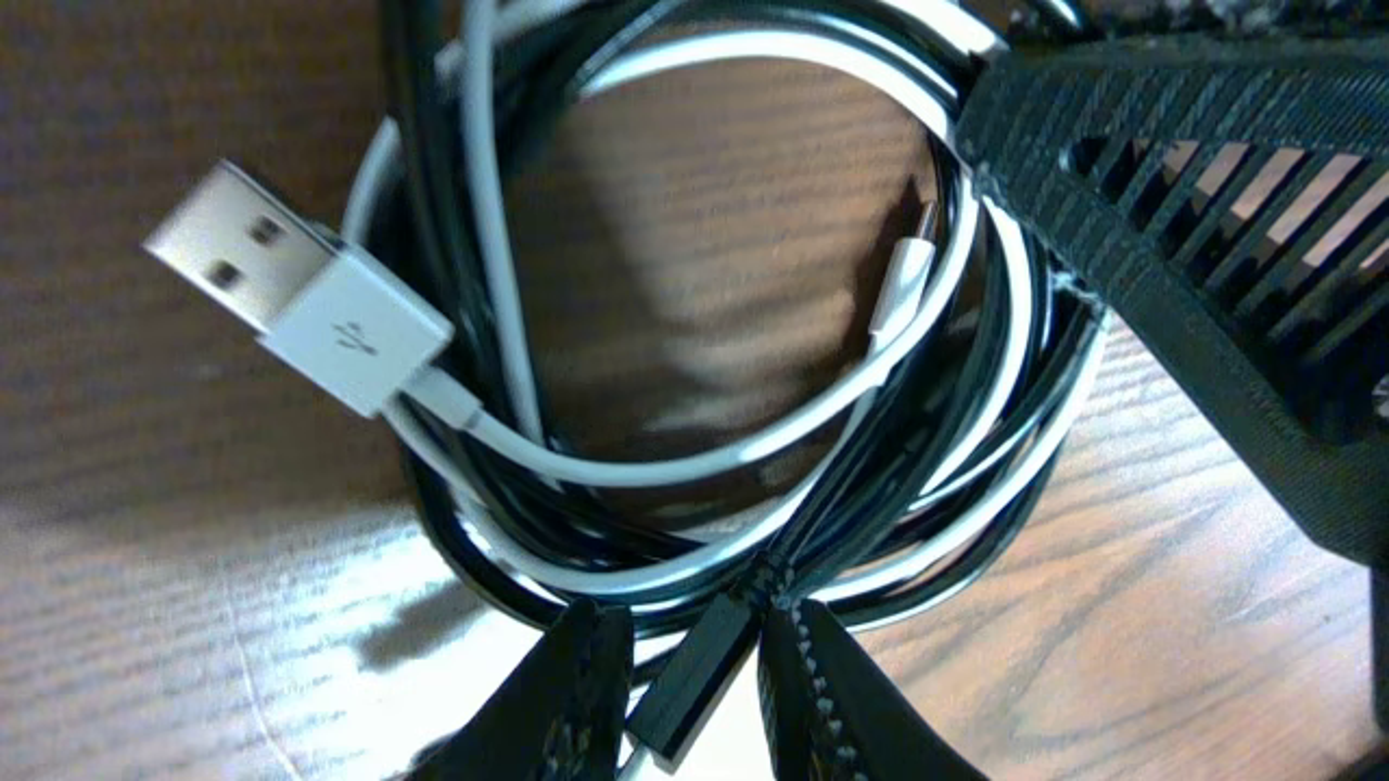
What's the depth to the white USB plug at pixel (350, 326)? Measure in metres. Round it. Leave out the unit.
0.07
